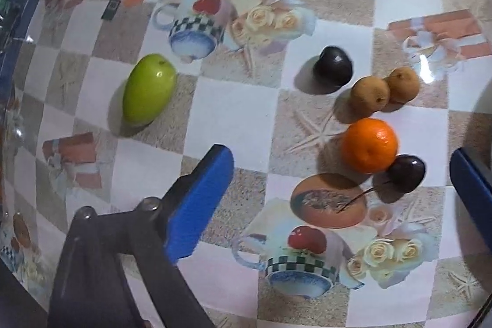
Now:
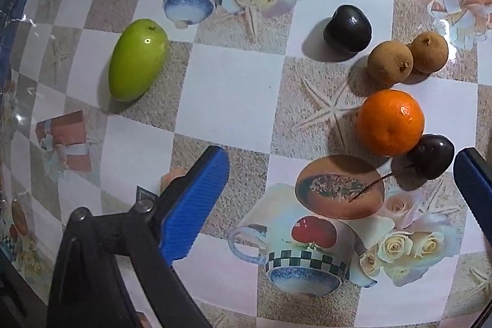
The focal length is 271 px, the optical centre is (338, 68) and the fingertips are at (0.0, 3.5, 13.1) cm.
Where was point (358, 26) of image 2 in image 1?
[341, 64]
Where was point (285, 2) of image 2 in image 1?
[279, 42]
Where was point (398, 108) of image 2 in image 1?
[376, 133]
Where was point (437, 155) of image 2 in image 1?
[411, 172]
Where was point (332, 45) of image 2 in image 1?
[320, 80]
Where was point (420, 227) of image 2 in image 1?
[400, 235]
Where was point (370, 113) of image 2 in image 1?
[352, 138]
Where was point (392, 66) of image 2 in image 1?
[371, 98]
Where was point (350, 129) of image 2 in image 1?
[336, 151]
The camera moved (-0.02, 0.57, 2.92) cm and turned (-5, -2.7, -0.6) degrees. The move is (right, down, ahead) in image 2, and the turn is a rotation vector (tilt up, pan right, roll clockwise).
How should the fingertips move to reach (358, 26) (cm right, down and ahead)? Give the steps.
In image 1: (341, 64)
Lens distortion: too large to triangulate
Depth ~ 15.5 cm
Right of the camera = (x - centre x) * depth / focal length = (358 - 338) * 15.5 / 271 = 1.1 cm
Down from the camera = (y - centre y) * depth / focal length = (26 - 68) * 15.5 / 271 = -2.4 cm
From the fingertips = (right, down, depth) - fingertips = (1.1, -2.4, 15.5) - (0.0, 3.5, 13.1) = (1.1, -5.9, 2.4) cm
If I closed now, would that point be between the fingertips? no
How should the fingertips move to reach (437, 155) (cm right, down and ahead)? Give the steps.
In image 1: (411, 172)
Lens distortion: too large to triangulate
Depth ~ 14.0 cm
Right of the camera ~ 5.6 cm
Down from the camera ~ 4.9 cm
From the fingertips = (right, down, depth) - fingertips = (5.6, 4.9, 14.0) - (0.0, 3.5, 13.1) = (5.6, 1.4, 0.9) cm
If I closed now, would that point be between the fingertips? no
